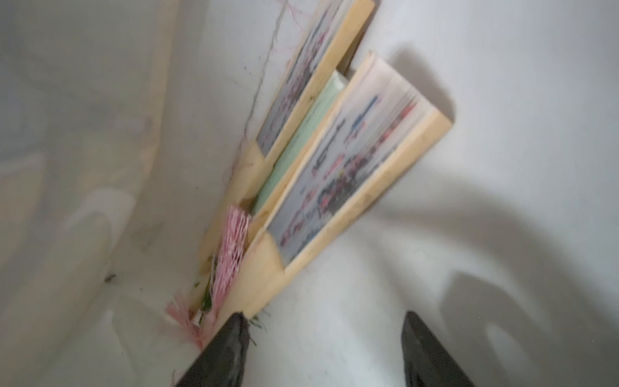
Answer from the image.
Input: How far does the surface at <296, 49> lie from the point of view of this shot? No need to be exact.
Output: 196mm
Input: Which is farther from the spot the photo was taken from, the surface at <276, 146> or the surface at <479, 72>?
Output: the surface at <276, 146>
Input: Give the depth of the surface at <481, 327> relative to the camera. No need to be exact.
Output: 91mm
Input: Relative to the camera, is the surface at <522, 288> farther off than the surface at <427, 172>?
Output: no
